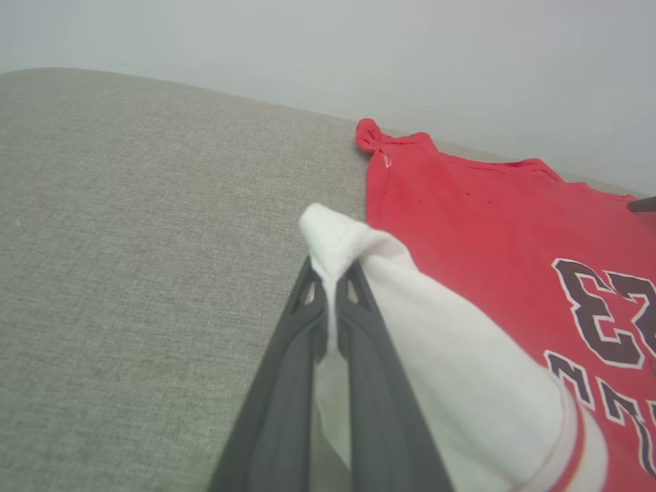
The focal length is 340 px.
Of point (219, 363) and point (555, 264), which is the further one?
point (555, 264)

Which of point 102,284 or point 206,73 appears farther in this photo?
point 206,73

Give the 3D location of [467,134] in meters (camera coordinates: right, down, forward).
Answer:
(0.246, -0.198, 0.568)

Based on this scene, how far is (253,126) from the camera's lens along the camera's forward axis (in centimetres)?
31.9

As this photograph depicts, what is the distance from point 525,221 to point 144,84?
0.403 m

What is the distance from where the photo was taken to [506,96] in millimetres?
518

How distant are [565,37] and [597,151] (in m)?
0.227

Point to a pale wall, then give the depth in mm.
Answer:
(390,55), 495 mm

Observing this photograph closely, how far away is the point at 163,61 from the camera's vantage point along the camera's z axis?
0.534m

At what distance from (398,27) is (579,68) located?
29.5 centimetres

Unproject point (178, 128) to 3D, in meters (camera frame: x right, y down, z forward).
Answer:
(-0.127, -0.101, 0.286)

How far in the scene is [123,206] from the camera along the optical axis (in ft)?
0.680

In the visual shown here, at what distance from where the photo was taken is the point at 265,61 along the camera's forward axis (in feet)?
1.703

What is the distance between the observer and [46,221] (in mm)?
190

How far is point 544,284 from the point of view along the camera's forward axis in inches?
8.57

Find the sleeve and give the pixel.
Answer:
(457, 370)

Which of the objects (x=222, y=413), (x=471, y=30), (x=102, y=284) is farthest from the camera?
(x=471, y=30)

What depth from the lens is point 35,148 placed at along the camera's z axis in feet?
0.774

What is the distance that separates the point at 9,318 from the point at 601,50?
0.720 metres
